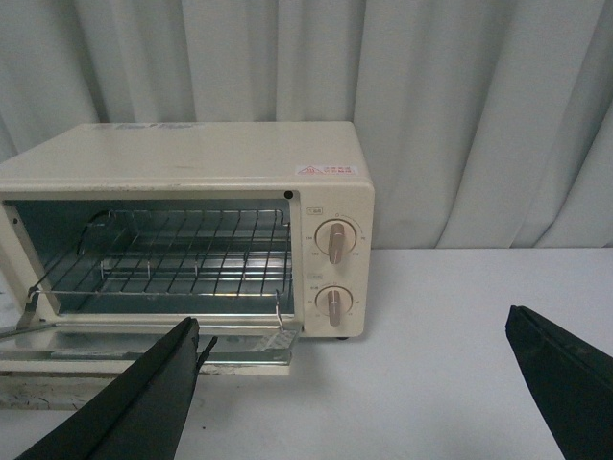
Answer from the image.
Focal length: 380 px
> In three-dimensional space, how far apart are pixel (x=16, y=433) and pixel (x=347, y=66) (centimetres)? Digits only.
50.1
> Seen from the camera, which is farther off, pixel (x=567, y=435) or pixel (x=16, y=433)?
pixel (x=16, y=433)
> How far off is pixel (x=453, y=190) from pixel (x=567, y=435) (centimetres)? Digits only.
49.9
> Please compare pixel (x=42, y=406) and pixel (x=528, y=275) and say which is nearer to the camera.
pixel (x=42, y=406)
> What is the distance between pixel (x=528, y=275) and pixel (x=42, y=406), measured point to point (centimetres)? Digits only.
61.3
